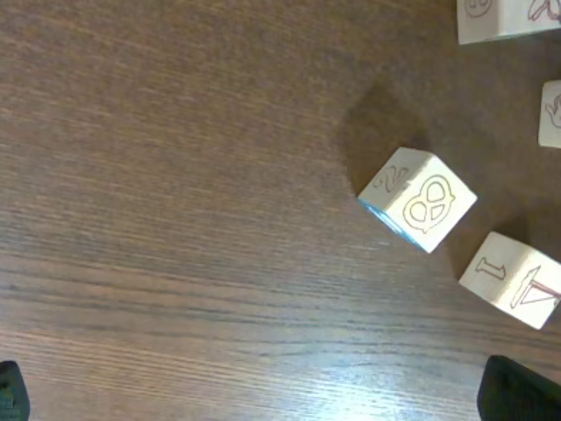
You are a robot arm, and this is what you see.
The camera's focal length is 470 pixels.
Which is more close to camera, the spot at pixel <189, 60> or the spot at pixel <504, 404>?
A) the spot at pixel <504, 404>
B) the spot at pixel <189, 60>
A

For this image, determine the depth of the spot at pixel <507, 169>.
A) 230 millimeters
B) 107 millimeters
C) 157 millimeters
A

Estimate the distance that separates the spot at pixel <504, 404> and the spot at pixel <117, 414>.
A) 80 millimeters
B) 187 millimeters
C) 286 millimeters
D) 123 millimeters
B

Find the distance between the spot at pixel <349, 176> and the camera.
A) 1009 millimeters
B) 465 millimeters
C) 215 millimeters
C

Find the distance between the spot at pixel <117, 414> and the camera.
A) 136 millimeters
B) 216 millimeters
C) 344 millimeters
B

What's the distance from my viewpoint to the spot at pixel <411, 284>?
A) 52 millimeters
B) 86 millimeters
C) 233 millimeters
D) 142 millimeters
C

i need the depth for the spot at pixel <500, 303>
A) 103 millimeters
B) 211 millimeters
B

